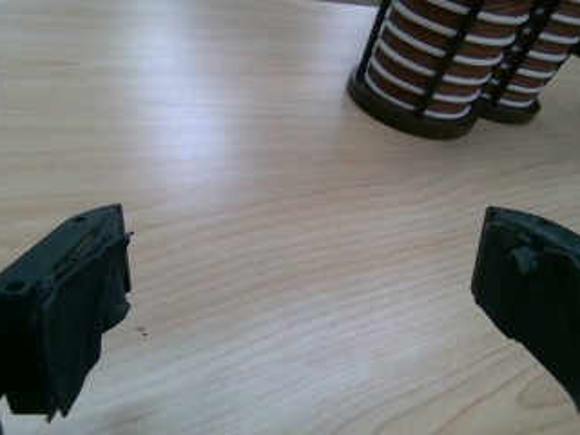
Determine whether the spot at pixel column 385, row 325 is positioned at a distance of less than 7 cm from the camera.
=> no
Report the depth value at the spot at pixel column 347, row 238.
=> ~20.3 cm
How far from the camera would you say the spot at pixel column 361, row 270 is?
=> ~18.9 cm
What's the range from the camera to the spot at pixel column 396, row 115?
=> ~29.6 cm
